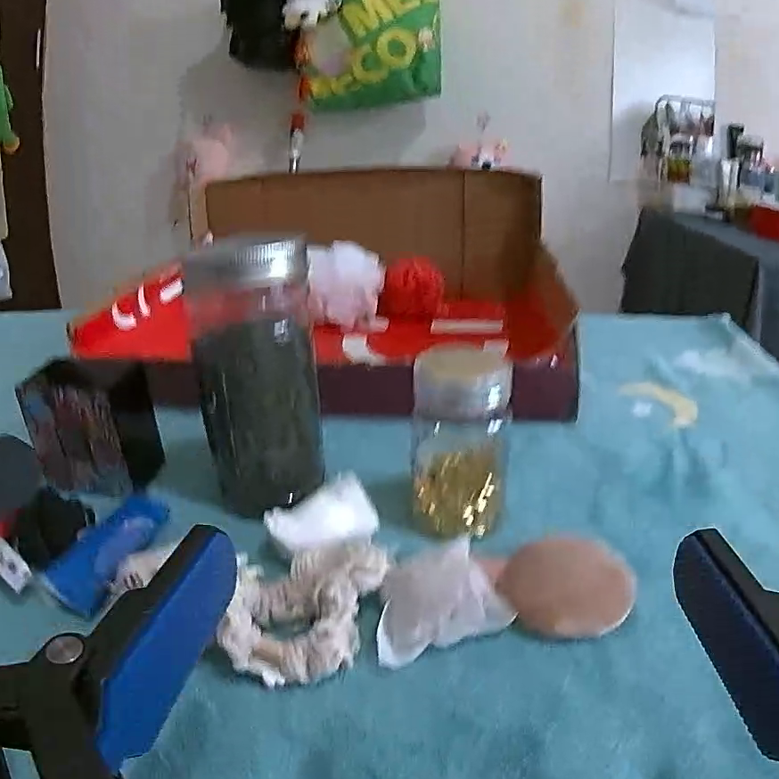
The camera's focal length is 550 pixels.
Do you know how wide the red ball at (414, 290) is? Measure in cm. Use a full sentence.
Side to side, the width of the red ball at (414, 290) is about 5.6 cm.
Camera distance of the red ball at (414, 290)? Measure in cm. Use a full sentence.
The distance between the lens and the red ball at (414, 290) is 49.8 cm.
Checking: how far is the dark-filled jar at (245, 290) from my camera right now? Measure in cm. Use a full sentence.
The depth of the dark-filled jar at (245, 290) is 20.6 cm.
